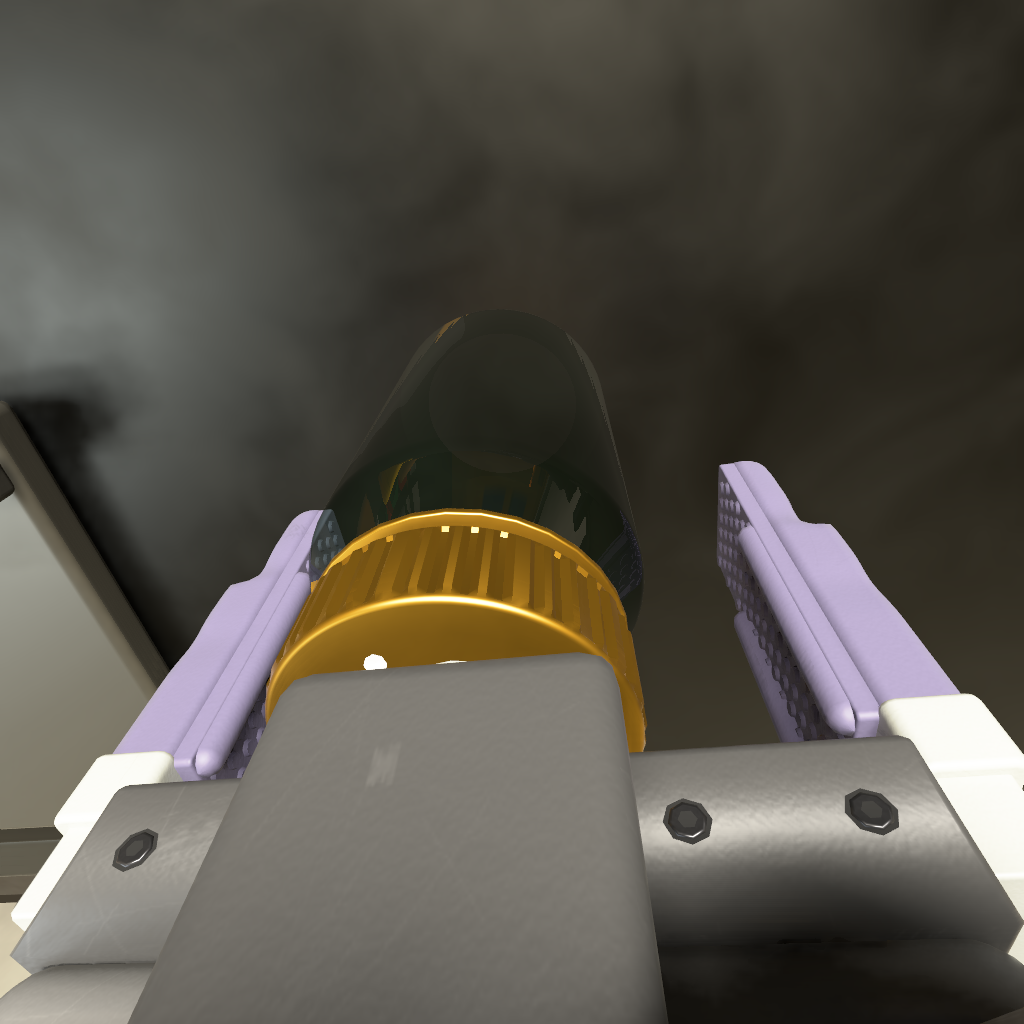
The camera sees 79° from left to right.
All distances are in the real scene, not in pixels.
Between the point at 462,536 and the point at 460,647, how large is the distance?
0.017 m

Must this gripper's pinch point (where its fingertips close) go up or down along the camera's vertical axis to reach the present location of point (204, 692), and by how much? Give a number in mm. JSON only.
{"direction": "down", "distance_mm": 25}

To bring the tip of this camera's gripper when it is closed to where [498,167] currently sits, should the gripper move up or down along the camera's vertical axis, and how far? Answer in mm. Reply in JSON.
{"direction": "up", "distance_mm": 105}

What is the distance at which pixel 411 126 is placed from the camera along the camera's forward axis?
174mm

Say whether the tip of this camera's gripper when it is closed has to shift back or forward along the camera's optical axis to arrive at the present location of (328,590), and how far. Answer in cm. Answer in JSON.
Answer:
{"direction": "back", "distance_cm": 6.4}

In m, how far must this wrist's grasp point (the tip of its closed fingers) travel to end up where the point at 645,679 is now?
0.155

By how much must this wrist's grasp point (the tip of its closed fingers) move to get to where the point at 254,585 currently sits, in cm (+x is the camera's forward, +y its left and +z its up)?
(-2.9, 5.8, -1.0)

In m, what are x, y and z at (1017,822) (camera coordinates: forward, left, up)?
(0.067, -0.055, -0.034)

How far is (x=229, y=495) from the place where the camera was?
9.46 inches

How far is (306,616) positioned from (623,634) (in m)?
0.049

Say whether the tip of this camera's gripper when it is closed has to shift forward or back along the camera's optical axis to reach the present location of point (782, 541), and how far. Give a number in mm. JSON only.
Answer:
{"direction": "back", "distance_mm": 43}

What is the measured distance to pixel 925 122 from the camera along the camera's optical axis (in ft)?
0.554

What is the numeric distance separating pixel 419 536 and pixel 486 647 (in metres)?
0.021

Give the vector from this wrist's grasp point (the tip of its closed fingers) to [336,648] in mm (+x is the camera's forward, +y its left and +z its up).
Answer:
(-72, 28, -14)

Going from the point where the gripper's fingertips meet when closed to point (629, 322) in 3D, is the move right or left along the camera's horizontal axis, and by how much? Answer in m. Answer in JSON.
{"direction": "right", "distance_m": 0.034}

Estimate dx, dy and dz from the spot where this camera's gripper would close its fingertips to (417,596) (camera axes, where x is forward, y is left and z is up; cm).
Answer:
(-7.7, 1.6, -0.6)

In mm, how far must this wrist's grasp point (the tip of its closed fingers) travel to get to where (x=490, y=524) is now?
59

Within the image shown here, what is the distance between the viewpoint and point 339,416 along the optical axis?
0.221 m

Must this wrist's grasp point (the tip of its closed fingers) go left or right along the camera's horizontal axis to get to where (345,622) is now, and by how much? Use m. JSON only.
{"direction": "left", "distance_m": 0.026}

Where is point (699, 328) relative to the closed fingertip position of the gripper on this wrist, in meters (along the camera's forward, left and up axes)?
(0.042, -0.057, 0.065)
